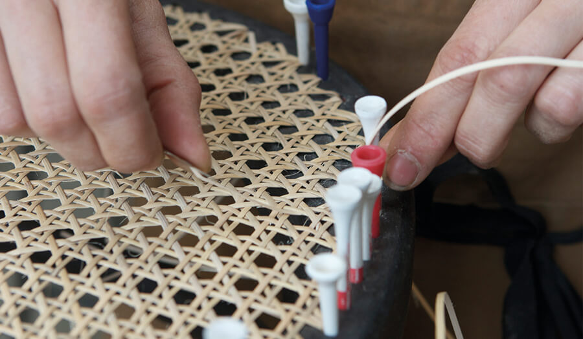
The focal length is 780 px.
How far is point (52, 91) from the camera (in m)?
0.27
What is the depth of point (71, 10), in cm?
27.5
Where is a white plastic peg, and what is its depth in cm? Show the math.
Location: (342, 230)
Edge pixels: (343, 185), (343, 309)
Size in pixels = 309 − 185 = 124 px
Real size ≈ 4.1 cm
Distance = focal length × real size / size in pixels = 780 × 4.1 / 124 = 25.8 cm
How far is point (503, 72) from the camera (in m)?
0.30
